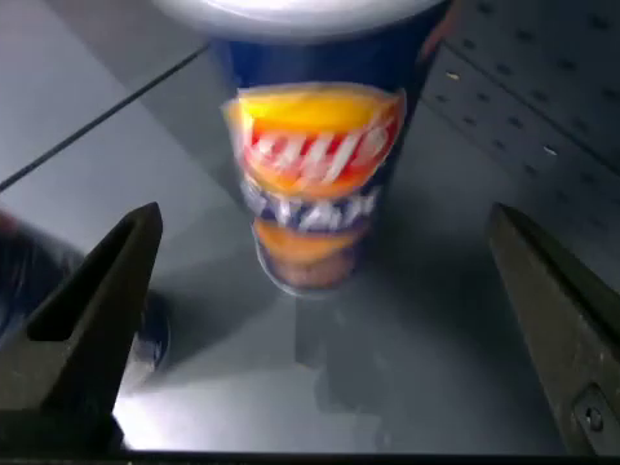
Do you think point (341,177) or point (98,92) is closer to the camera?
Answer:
point (341,177)
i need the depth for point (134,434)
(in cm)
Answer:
22.8
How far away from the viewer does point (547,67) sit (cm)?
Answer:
23.9
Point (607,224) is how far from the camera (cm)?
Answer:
27.2
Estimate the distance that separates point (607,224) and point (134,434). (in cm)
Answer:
30.8
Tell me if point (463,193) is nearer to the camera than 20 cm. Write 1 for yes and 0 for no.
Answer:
0
